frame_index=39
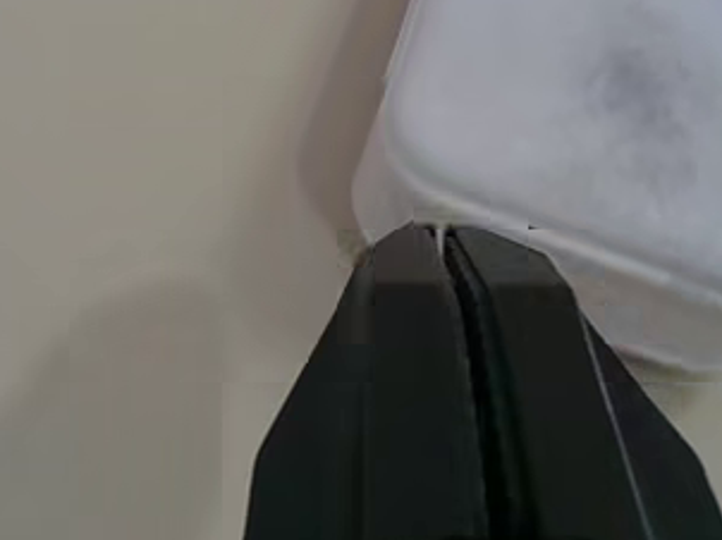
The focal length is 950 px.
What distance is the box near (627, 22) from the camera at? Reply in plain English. Roughly 16.4 cm.
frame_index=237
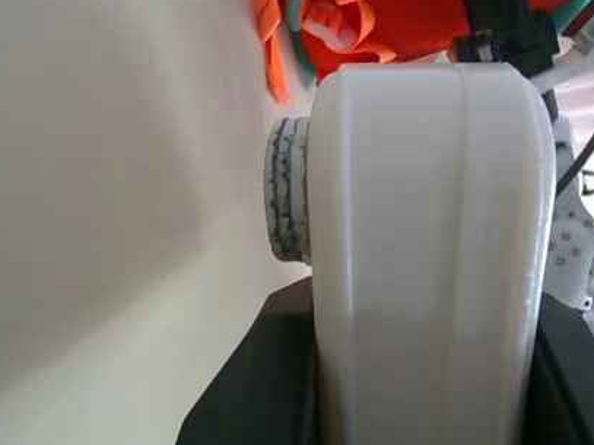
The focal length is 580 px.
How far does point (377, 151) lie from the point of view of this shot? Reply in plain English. I'd estimate 6.2 cm.
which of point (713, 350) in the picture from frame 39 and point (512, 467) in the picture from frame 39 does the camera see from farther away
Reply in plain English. Point (713, 350) in the picture from frame 39 is further away.
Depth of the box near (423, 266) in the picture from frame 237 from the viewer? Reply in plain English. 6.1 cm.
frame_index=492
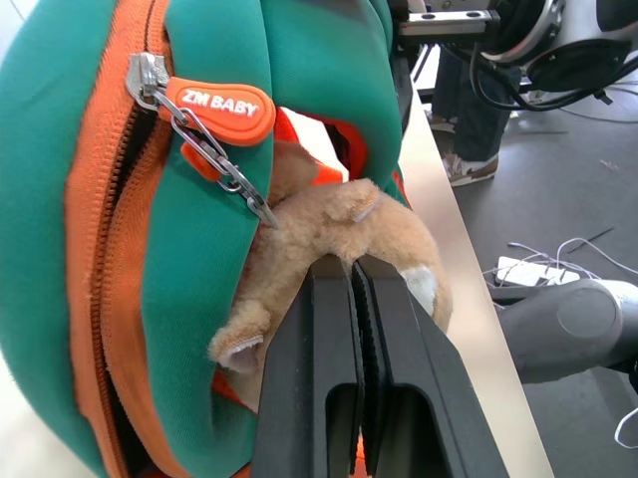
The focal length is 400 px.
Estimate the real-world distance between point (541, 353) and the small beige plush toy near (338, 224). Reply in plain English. Looks like 40.8 cm.
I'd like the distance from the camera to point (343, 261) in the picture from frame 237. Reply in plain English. 6.3 cm from the camera.
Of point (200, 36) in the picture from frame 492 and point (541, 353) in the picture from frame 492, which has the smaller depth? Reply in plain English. Point (200, 36) in the picture from frame 492 is closest.
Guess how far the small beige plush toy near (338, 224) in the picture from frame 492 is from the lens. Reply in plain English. The depth is 10.2 cm.
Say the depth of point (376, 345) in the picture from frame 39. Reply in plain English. The camera is 7.0 cm from point (376, 345) in the picture from frame 39.
